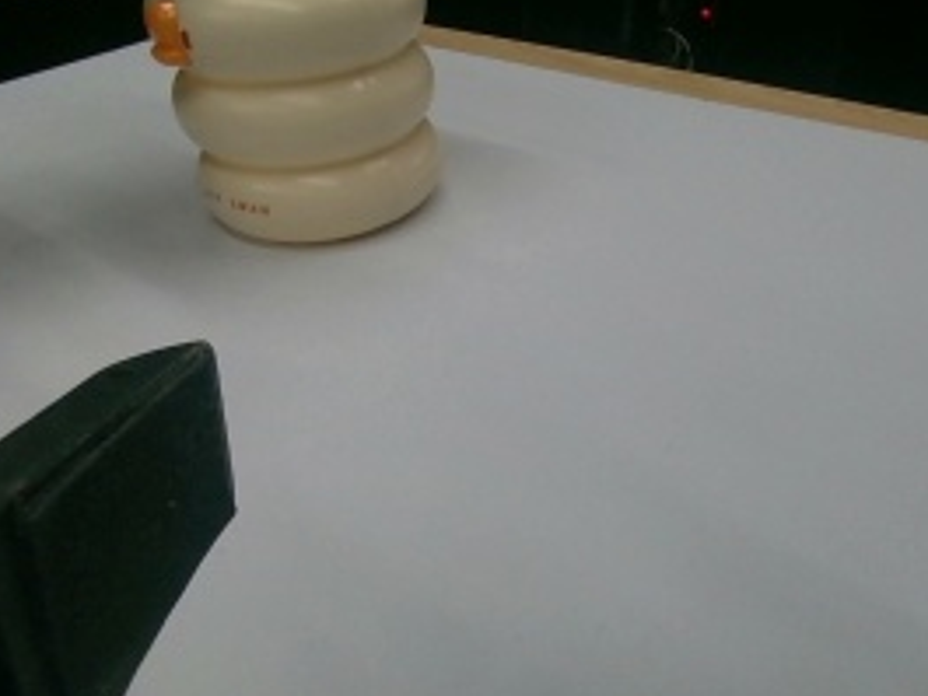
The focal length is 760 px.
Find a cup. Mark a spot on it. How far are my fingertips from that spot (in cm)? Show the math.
Where the fingertips would meet: at (594, 393), depth ≈ 11.2 cm
Cup: at (285, 26), depth ≈ 24.9 cm
Ahead = object depth − fingertip depth = 24.9 − 11.2 = 13.7 cm
Right of the fingertips ≈ -9.1 cm
Down from the fingertips ≈ -11.3 cm
Straight-line distance = √(ahead² + right² + down²) = √(13.7² + (-9.1)² + (-11.3)²) = 20.0 cm
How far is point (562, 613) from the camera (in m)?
0.170
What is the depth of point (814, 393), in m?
0.227
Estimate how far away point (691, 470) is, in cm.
20.4
